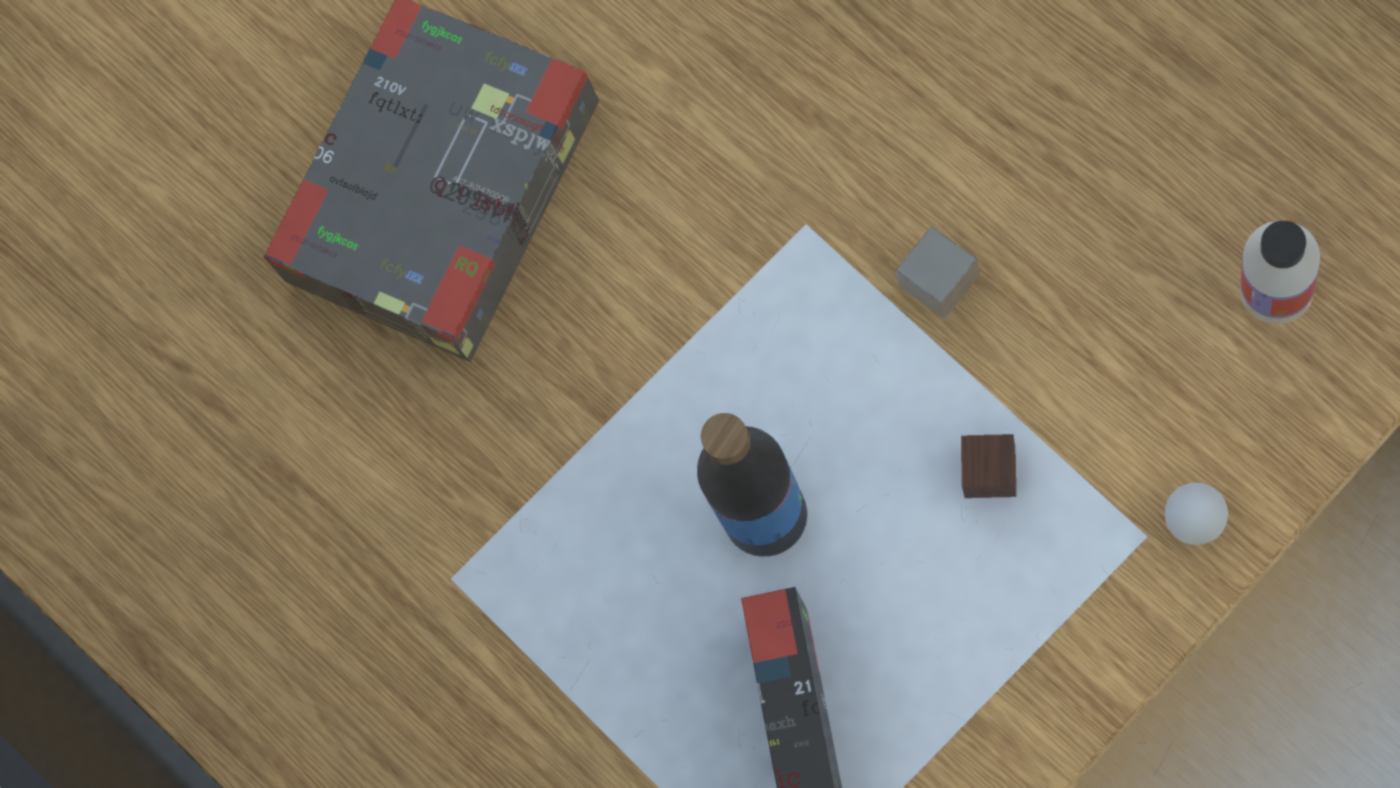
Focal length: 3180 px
how far away is the ball @ (x=1196, y=513) from the bottle @ (x=1279, y=272)
Give it in metres.
0.17 metres.
Can you tell how far the bottle @ (x=1279, y=272) is from the camera, in metres?
2.14 metres.
How far into the scene is the cube @ (x=988, y=466), counting from the camera, in metres?
2.19 metres.
Quick one: the spot at pixel (x=1290, y=554) or the spot at pixel (x=378, y=240), which is farther out from the camera?
The spot at pixel (x=1290, y=554).
From where this photo was taken, how far away is the ball @ (x=1196, y=513), in metres?
2.16 metres.
